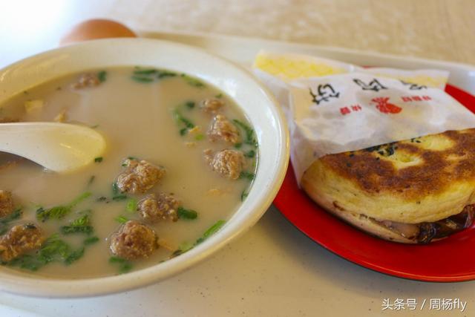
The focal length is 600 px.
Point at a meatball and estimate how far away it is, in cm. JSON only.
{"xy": [139, 177], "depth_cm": 30.0}
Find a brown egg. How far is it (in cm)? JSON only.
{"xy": [96, 31], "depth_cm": 45.3}
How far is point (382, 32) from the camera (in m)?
0.566
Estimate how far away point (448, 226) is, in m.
0.321
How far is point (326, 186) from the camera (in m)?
0.331
